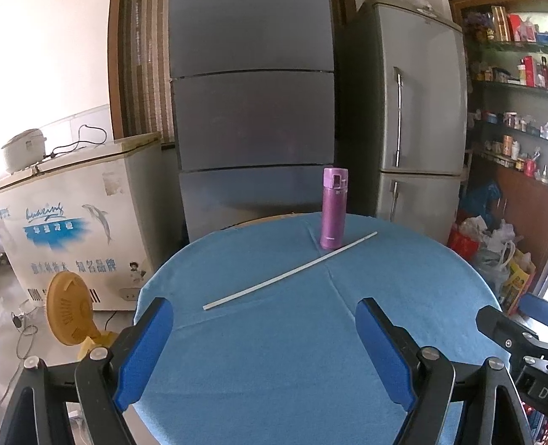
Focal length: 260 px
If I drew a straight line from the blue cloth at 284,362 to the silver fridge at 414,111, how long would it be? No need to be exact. Just about 1042 mm.
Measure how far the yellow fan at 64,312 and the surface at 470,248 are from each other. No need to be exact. Looks like 1990 mm.
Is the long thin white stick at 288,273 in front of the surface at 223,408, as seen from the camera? No.
